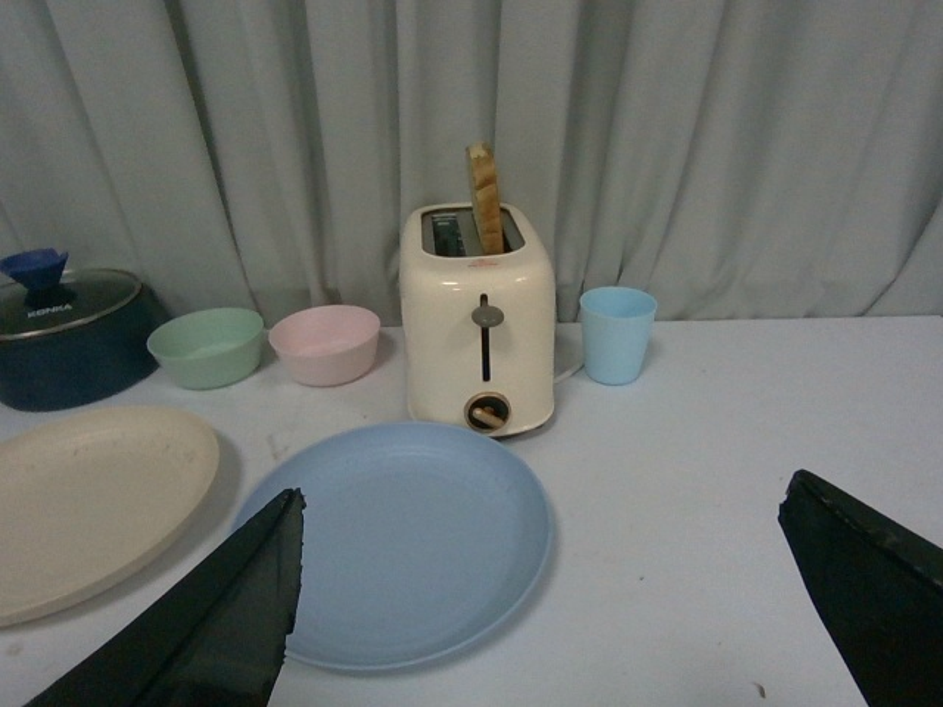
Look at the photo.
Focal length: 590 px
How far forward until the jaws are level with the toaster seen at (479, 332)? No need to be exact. 13 in.
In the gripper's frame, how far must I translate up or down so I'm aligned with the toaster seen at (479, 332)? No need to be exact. 6 in down.
